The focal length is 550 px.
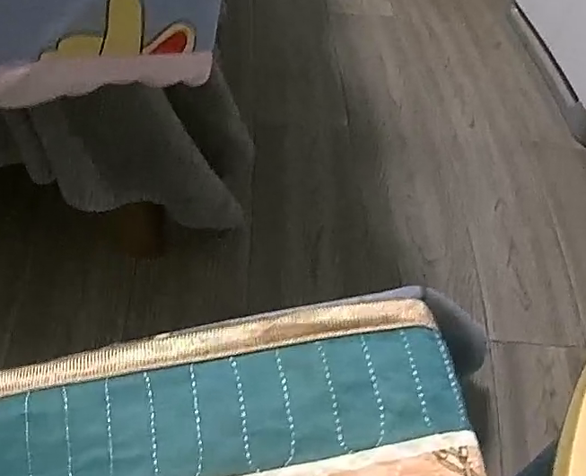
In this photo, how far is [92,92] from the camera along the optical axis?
1.208 feet

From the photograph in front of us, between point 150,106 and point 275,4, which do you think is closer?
point 150,106

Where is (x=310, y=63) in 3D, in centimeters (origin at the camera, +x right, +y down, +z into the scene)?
(3.7, -25.6, 78.6)

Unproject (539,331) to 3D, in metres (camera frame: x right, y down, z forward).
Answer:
(0.257, 0.078, 0.522)

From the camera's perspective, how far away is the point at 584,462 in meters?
0.180

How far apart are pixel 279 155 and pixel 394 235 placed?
169mm

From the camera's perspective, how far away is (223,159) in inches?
19.44

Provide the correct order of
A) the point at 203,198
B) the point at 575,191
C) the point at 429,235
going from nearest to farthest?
the point at 203,198, the point at 429,235, the point at 575,191

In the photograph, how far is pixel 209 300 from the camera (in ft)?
1.735

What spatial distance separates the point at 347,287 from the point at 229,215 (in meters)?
0.134

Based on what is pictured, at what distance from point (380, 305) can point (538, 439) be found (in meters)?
0.314

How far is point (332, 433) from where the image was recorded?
0.213 metres

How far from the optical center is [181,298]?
1.737 ft

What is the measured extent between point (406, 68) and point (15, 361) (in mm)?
657

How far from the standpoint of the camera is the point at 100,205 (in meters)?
0.420

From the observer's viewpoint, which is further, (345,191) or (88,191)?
(345,191)

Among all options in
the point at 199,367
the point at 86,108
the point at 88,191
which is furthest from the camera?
the point at 88,191

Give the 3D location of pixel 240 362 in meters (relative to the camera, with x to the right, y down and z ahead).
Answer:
(-0.022, 0.053, 0.232)

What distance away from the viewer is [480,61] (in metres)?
0.819

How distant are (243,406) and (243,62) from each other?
657 millimetres

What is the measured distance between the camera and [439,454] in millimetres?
208

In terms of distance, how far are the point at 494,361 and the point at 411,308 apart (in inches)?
11.66

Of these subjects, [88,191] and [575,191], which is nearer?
[88,191]
